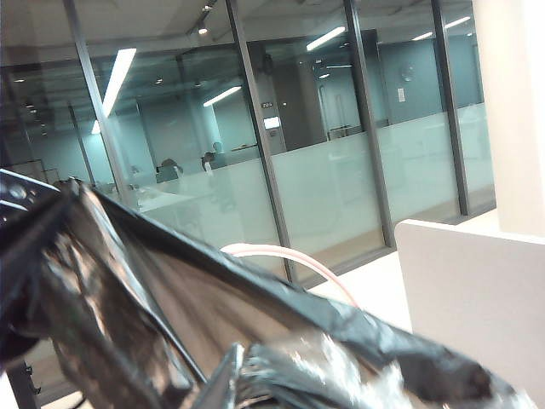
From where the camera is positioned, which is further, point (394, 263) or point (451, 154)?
point (451, 154)

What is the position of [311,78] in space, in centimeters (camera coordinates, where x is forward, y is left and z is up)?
(324.1, -28.2, 104.0)

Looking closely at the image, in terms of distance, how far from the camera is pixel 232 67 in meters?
2.996

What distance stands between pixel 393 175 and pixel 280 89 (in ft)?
4.351

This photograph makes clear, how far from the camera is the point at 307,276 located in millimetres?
3244

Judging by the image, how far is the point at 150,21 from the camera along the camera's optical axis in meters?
2.744

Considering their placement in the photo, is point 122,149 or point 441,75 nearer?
point 122,149

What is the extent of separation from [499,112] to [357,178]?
58.41 inches

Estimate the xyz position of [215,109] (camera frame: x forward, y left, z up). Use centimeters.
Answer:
(296.8, 47.8, 71.8)

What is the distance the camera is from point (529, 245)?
21.51 inches

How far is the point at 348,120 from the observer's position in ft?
11.139

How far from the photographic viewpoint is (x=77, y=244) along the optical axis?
203 mm

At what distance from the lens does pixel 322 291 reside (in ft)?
10.142

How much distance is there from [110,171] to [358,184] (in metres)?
2.033

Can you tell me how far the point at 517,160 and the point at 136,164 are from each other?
2322 mm

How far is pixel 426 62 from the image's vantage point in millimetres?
3694

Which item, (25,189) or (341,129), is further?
(341,129)

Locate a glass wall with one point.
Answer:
[323, 170]
